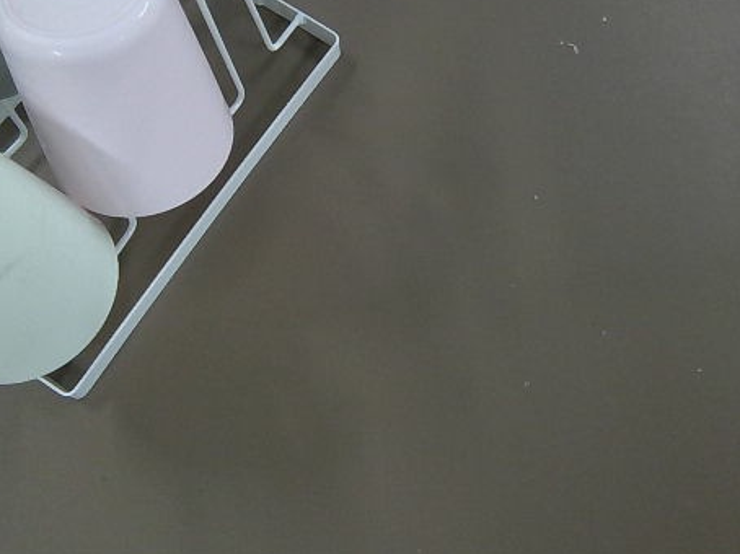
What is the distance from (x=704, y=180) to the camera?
0.390m

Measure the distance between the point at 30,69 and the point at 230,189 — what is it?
0.502ft

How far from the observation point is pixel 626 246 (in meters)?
0.381

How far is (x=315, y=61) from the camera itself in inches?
15.88

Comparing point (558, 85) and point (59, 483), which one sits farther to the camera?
point (558, 85)

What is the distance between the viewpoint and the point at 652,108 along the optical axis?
400 mm

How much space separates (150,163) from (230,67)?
0.352 ft

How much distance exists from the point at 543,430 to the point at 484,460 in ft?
0.101

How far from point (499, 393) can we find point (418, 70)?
0.575ft

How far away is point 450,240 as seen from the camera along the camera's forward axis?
1.249 ft

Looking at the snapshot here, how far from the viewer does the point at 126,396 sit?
359mm

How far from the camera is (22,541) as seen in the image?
0.343m

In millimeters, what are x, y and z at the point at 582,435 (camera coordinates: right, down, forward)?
(99, 74, 357)

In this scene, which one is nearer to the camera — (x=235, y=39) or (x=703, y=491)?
(x=703, y=491)

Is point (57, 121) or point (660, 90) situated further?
point (660, 90)

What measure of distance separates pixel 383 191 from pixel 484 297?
74mm

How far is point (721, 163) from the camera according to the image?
15.47 inches

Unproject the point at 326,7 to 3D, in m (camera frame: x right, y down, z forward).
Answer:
(-0.024, -0.150, 0.414)

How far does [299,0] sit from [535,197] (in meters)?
0.170

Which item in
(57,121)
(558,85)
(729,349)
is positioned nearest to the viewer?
(57,121)

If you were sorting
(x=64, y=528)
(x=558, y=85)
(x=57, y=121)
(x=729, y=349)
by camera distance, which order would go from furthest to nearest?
(x=558, y=85)
(x=729, y=349)
(x=64, y=528)
(x=57, y=121)

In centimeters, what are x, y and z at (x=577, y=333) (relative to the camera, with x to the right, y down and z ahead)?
(10.1, 2.7, 36.9)

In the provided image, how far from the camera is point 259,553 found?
343 mm
